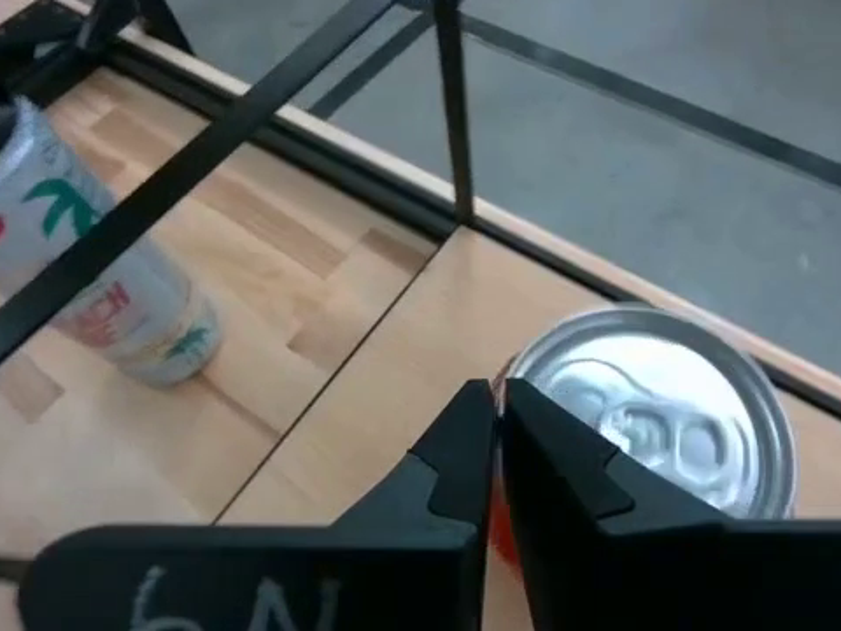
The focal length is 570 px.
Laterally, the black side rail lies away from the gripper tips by 0.011 m to the left.
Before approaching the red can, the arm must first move 0.030 m to the right and 0.008 m down.
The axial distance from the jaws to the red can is 0.006 m.
